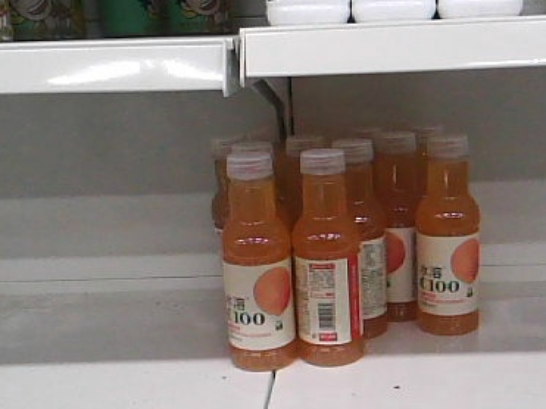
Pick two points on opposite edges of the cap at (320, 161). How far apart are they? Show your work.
Physical size ≈ 3.7 cm
Edges: (300, 161), (343, 161)
Size in pixels = 343 − 300 = 43 px
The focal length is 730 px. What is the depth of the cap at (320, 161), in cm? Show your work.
Depth = focal length × physical size / size in pixels = 730 × 3.7 / 43 = 62.8 cm
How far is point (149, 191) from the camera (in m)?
0.86
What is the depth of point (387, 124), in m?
0.84
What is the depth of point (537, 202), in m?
0.85
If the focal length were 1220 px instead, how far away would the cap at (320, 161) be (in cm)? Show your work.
Depth = focal length × physical size / size in pixels = 1220 × 3.7 / 43 = 105.0 cm
